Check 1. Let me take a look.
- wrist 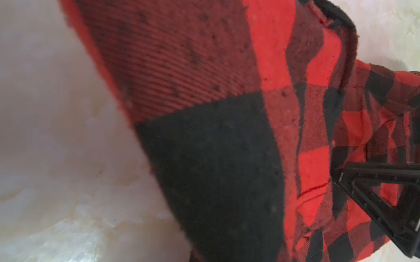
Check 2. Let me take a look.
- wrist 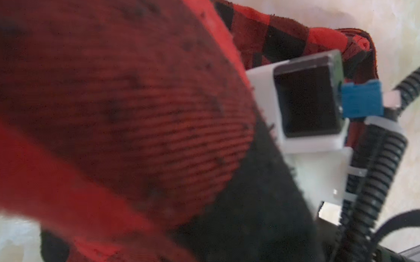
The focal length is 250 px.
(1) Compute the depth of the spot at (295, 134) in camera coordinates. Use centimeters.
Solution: approx. 10.3 cm
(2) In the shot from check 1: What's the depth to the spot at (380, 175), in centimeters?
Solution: approx. 19.0 cm
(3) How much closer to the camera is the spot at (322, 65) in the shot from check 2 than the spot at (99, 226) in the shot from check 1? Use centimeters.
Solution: 7.5 cm
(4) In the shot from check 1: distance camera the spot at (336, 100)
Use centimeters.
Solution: approx. 19.2 cm
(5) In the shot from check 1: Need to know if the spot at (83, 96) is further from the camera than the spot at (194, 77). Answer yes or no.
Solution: yes
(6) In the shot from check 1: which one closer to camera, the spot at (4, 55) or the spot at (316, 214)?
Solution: the spot at (4, 55)
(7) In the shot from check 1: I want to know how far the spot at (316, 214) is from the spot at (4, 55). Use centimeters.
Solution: approx. 20.9 cm
